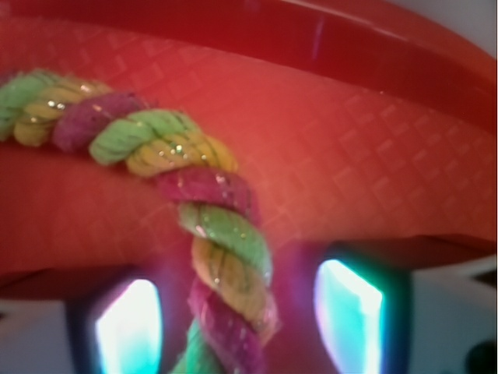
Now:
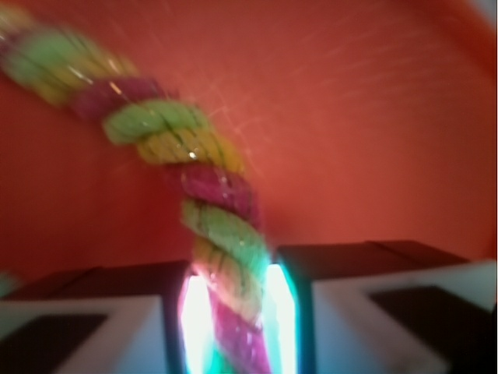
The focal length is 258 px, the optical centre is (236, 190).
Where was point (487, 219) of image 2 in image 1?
out of view
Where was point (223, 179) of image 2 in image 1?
moved
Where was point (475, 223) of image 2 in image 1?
out of view
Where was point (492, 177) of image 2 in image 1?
out of view
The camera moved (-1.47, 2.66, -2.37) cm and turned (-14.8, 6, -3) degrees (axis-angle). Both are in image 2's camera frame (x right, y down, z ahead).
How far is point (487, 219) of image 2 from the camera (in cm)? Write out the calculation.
Match in image 1: out of view, so can't triangulate
Depth by eye: about 12.6 cm
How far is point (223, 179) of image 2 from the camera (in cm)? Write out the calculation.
Match in image 1: it moved, so can't triangulate
Depth by eye: about 7.9 cm
